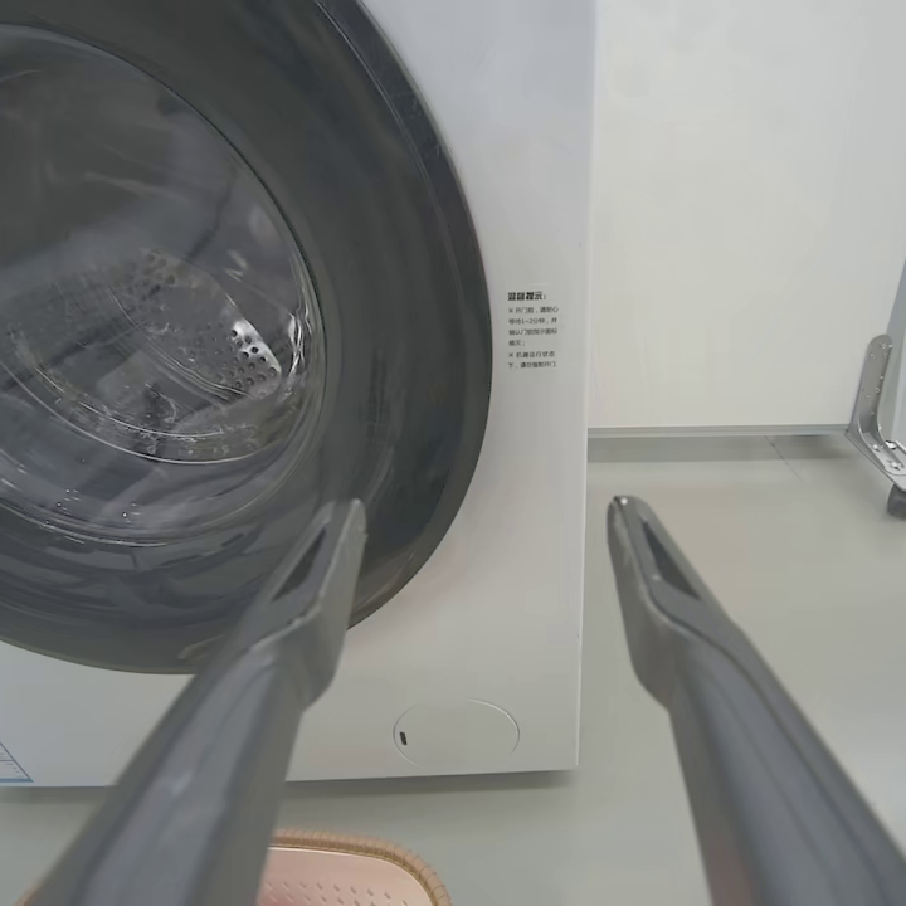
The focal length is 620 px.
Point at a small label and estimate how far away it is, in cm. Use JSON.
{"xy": [532, 312], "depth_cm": 34.4}
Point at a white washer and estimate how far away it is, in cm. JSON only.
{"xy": [453, 693], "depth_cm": 48.3}
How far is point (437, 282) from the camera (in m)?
0.307
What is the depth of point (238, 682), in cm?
7.1
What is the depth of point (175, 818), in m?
0.056
